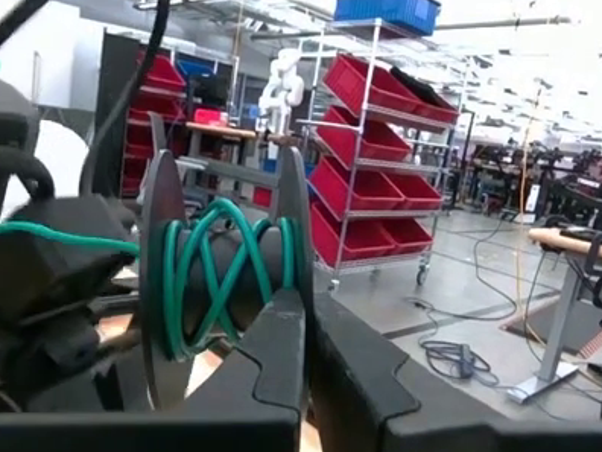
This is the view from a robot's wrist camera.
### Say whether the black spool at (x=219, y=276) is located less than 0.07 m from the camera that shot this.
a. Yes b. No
b

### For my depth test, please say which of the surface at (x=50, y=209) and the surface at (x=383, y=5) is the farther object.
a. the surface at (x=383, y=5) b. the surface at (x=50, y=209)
a

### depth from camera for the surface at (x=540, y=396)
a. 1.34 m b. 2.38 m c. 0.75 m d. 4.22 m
b

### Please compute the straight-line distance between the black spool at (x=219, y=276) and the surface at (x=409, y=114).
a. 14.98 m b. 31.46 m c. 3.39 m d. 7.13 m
c

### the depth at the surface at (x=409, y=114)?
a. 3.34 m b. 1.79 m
a

